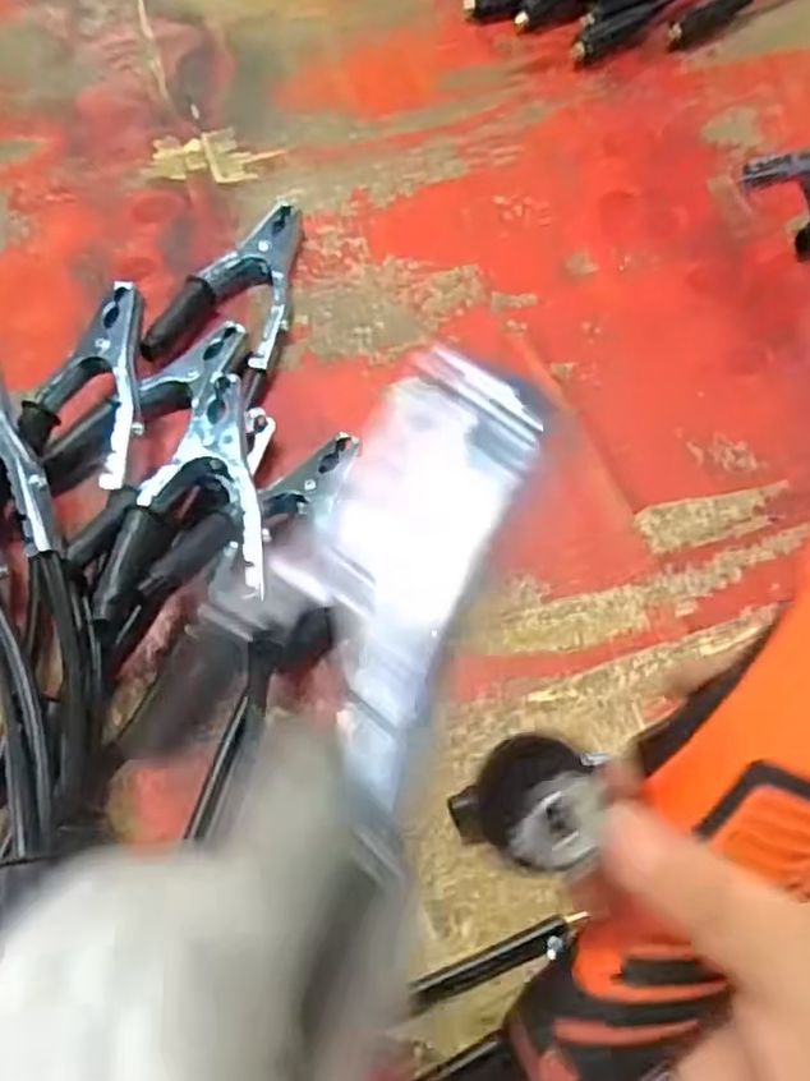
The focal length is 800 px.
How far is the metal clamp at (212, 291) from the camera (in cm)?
51.8
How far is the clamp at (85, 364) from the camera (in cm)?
47.3
